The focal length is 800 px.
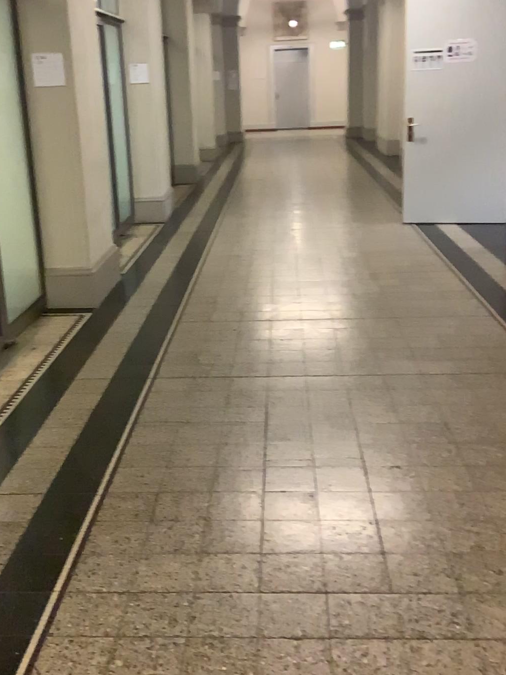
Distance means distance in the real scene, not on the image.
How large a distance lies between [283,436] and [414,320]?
1.78 metres

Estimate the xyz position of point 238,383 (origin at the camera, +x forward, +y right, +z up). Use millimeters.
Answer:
(4100, -76, -236)

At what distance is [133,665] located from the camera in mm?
2198

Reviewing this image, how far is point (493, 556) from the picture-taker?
2.63m

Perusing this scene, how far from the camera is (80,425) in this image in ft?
12.1

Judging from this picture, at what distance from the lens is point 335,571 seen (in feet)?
8.47

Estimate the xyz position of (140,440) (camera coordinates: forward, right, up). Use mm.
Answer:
(3518, -493, -448)

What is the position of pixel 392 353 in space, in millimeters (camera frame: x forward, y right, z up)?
(4436, 768, -88)

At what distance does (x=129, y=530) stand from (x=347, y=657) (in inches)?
37.2

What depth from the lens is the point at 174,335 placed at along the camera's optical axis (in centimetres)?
486

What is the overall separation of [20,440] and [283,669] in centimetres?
180

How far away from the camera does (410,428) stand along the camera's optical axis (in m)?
3.54

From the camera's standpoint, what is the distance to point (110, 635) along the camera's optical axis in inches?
91.1

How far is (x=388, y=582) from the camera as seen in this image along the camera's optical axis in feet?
8.25

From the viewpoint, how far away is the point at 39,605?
2439mm
